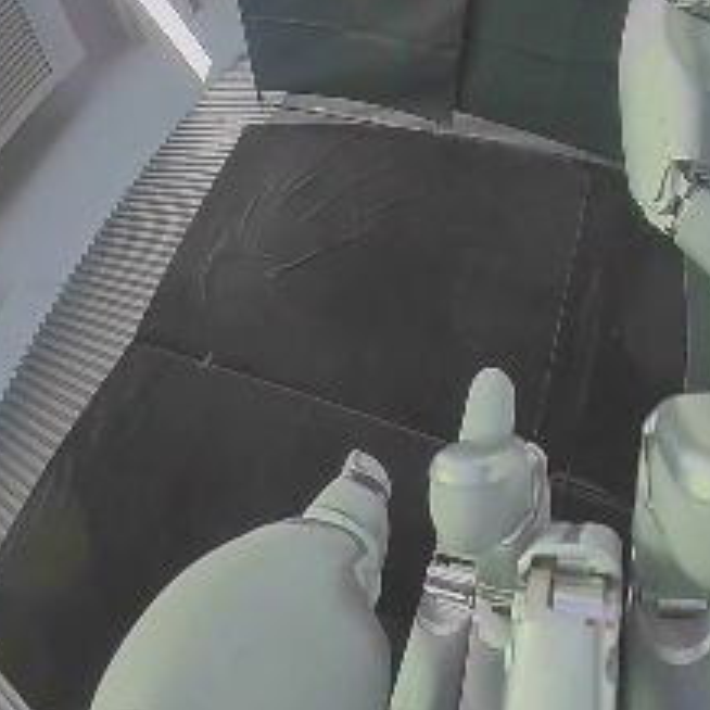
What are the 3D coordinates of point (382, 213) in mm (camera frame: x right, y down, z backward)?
(65, -277, -1069)

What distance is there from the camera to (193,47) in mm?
1680

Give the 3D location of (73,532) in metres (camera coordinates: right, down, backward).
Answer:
(-0.624, 0.279, -0.822)

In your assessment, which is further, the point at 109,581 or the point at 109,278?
the point at 109,278

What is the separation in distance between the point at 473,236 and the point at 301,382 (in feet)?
1.52

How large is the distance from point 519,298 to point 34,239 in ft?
5.96

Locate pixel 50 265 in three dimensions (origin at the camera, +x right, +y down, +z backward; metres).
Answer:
(-1.134, -0.323, -1.465)

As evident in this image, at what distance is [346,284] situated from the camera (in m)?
0.99

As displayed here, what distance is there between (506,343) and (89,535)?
36.08 inches

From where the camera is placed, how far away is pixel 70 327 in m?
1.25

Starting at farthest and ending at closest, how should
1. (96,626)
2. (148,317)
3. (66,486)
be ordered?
(148,317), (66,486), (96,626)

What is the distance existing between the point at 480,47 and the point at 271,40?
0.57 metres

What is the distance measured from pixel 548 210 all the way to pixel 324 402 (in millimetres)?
630

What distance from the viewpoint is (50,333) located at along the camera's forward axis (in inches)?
50.01

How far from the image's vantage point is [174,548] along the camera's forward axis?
763 mm

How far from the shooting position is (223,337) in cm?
101.1

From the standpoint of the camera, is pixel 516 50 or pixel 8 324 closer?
pixel 516 50

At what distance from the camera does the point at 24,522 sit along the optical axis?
86.4cm

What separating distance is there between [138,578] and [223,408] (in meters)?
0.33

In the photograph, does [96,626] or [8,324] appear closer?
[96,626]

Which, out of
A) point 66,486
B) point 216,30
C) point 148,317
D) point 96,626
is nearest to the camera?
point 96,626

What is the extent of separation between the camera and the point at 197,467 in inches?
33.43

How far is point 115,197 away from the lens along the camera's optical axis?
152.1 cm
